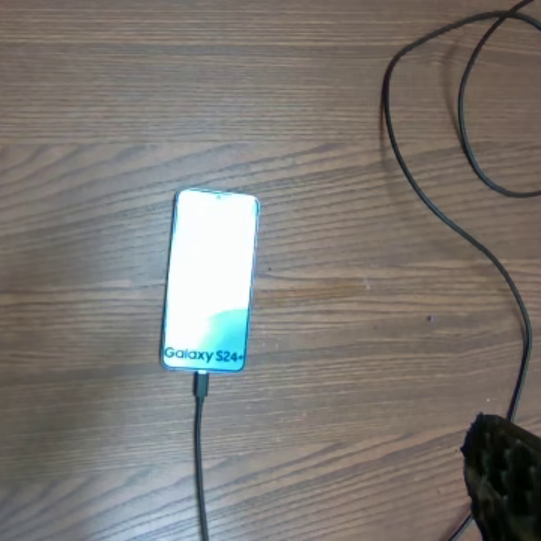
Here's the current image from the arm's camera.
[request] The phone at <215, 215> on the left side of the tool? Answer yes or no.
[reply] No
[request] What forward distance along the tool axis separates the fingertips from the phone at <215, 215> (inches)?
[reply] 13.5
